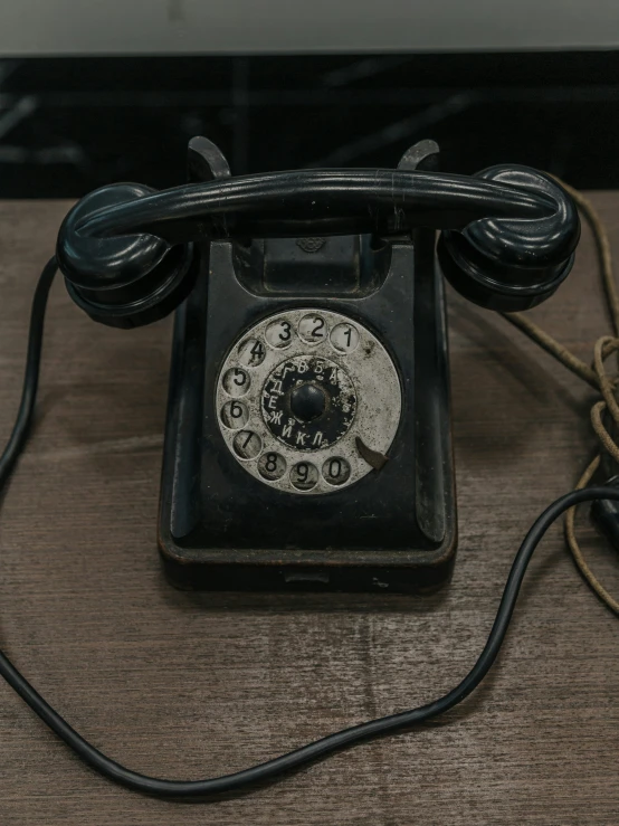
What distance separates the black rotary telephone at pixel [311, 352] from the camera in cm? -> 63 centimetres
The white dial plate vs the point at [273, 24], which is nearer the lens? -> The white dial plate
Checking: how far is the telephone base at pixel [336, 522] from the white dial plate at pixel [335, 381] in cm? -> 6 centimetres
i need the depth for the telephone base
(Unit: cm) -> 62 centimetres
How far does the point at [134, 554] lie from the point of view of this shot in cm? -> 66 centimetres
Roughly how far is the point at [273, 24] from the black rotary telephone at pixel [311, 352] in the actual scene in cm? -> 24 centimetres
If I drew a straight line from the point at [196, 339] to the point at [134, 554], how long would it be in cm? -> 10 centimetres
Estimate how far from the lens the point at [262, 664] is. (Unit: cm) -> 63 centimetres
